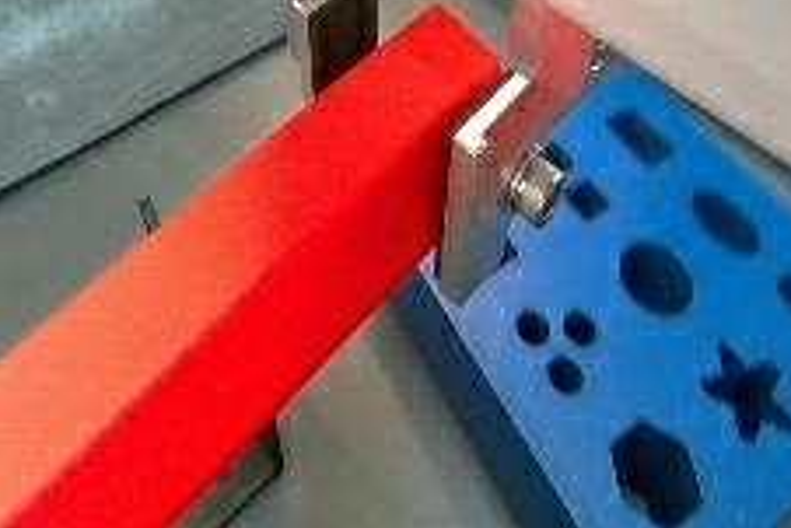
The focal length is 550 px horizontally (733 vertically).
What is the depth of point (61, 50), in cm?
42.1
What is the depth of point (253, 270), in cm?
10.8
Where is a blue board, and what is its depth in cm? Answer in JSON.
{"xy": [645, 379], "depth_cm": 28.7}
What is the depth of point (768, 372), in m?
0.294
